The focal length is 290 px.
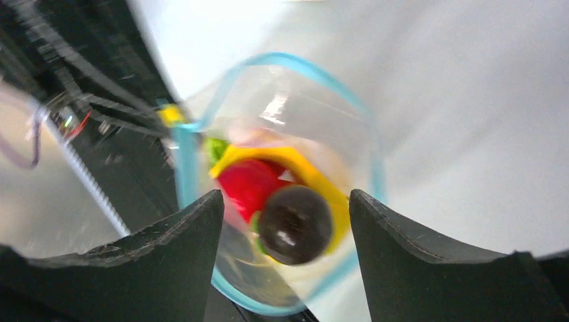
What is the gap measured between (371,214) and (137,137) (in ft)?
1.498

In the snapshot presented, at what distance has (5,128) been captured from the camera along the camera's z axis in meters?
0.505

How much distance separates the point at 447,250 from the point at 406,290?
0.054 feet

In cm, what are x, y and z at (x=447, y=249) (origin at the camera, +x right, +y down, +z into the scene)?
(4.2, 2.3, 7.4)

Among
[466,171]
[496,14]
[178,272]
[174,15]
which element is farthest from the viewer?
[174,15]

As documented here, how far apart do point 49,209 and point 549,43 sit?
0.806m

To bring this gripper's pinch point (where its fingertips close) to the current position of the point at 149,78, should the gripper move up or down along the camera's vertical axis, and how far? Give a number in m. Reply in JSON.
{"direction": "up", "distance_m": 0.067}

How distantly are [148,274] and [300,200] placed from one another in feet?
0.515

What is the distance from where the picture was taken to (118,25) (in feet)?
0.496

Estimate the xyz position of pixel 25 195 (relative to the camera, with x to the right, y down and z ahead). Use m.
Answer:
(-0.430, 0.055, 0.470)

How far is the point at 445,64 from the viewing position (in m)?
0.431

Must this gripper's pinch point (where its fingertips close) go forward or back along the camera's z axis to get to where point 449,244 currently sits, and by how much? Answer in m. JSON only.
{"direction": "back", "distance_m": 0.070}

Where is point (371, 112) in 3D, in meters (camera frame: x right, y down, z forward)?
(0.126, -0.075, 0.430)

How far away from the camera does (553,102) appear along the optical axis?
399 millimetres

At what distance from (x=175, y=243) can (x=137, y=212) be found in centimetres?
40.8

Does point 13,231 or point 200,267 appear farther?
point 13,231

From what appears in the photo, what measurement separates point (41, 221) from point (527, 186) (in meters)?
0.718

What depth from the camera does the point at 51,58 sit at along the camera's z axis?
0.495ft

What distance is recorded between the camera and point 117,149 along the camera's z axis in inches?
18.42

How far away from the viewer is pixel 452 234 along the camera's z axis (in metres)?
0.380

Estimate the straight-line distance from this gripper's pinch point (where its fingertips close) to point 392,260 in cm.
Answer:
7.0

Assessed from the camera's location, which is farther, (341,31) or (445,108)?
(341,31)

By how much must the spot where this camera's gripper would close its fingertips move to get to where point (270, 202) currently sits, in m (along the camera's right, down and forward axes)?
(-0.012, 0.014, 0.075)

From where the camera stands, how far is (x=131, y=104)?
7.17 inches

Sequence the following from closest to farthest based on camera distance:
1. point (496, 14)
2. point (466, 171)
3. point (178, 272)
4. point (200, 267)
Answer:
1. point (178, 272)
2. point (200, 267)
3. point (466, 171)
4. point (496, 14)

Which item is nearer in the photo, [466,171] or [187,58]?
[466,171]

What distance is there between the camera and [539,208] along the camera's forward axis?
1.223 feet
